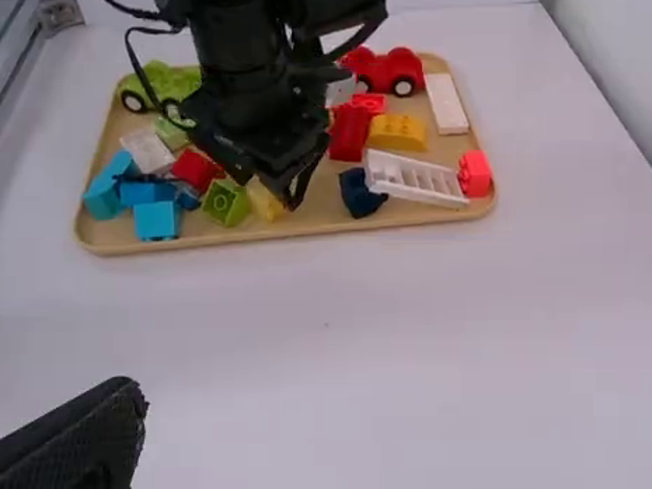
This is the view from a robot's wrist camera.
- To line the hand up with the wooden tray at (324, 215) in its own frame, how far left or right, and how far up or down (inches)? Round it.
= left by 3; down by 6
